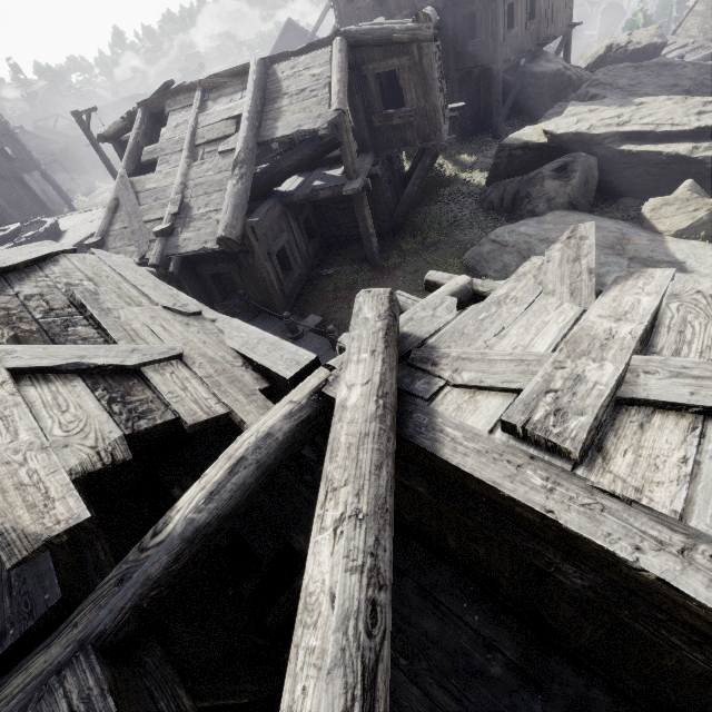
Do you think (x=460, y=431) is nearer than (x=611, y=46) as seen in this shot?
Yes

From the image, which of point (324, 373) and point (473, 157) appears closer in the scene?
point (324, 373)

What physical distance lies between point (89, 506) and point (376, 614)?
3.40 m

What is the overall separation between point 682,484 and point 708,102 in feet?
48.3

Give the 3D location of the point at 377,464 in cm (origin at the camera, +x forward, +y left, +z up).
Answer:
(205, -12, -62)

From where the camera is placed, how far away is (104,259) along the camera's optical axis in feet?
17.2

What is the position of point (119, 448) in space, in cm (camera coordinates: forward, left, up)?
(247, 164, -64)

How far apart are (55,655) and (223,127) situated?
38.0 ft

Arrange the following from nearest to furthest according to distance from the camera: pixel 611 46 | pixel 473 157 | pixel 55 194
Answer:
pixel 473 157 → pixel 611 46 → pixel 55 194

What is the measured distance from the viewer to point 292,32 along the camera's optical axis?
127ft

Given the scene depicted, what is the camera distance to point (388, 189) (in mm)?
13461

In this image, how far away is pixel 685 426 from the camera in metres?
2.25

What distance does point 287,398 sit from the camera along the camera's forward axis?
2.98 m

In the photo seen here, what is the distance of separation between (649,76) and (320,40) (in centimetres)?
1293

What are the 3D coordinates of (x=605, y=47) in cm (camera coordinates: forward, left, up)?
(2242, -1573, 1944)

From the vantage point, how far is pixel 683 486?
193cm

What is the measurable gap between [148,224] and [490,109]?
2097 centimetres

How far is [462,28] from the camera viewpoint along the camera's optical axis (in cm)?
1662

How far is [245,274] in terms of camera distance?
984 centimetres

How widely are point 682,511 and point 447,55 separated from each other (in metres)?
22.2

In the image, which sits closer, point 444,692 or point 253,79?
point 444,692

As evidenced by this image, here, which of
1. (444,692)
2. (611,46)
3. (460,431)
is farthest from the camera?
(611,46)

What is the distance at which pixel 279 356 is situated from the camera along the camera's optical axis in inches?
142
